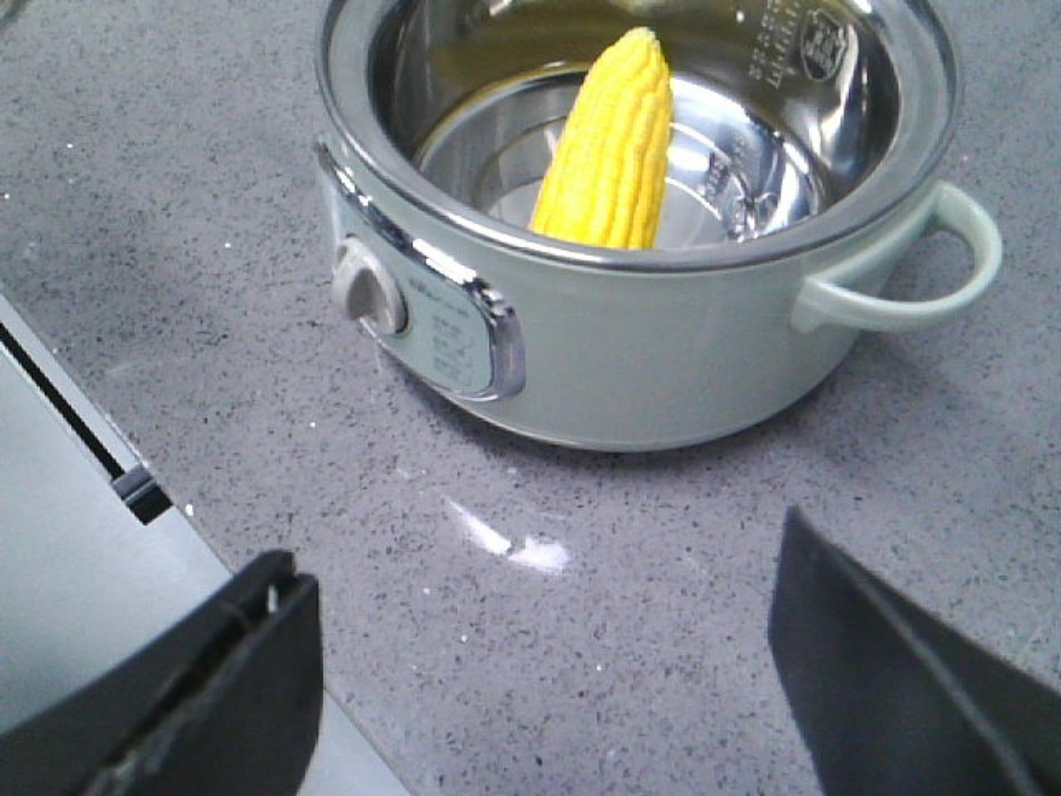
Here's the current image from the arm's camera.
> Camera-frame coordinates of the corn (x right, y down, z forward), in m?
(0.032, -0.079, 0.321)
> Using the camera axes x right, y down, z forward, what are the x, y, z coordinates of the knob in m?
(-0.058, -0.032, 0.301)
